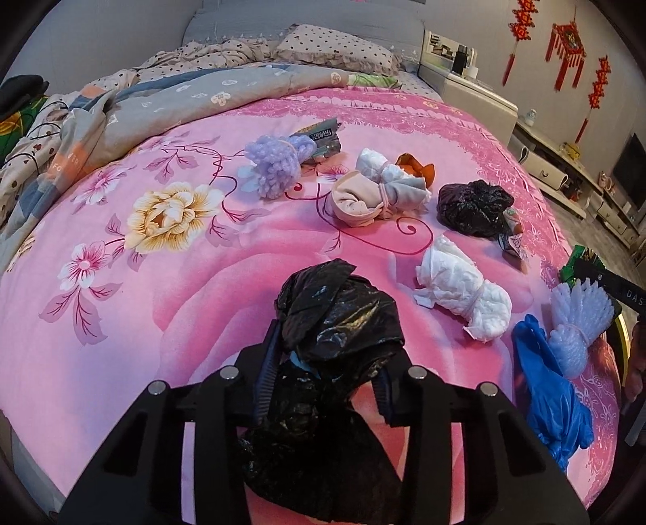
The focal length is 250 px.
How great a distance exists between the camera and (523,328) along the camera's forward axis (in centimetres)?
13.9

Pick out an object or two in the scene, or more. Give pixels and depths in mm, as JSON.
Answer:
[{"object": "black bag", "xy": [339, 318], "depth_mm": 91}]

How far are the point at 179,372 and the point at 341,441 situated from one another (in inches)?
3.91

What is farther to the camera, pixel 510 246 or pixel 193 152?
pixel 193 152

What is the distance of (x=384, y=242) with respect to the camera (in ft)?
0.684

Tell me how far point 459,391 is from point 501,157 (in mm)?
504

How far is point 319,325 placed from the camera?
0.090m

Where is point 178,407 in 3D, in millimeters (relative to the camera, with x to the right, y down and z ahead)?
(-48, 47, 60)

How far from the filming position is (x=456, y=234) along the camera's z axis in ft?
0.732

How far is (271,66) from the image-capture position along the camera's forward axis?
0.675 meters

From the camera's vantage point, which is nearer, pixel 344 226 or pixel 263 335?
pixel 263 335

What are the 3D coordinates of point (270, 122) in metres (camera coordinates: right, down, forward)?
(-0.091, -0.236, 0.366)

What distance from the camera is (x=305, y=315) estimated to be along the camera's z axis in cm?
9.4

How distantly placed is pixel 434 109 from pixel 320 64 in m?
1.045

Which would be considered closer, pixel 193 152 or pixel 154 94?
pixel 193 152

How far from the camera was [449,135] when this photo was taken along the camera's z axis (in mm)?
406

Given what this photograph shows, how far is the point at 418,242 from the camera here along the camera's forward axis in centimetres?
21.4

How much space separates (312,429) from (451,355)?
0.348 feet
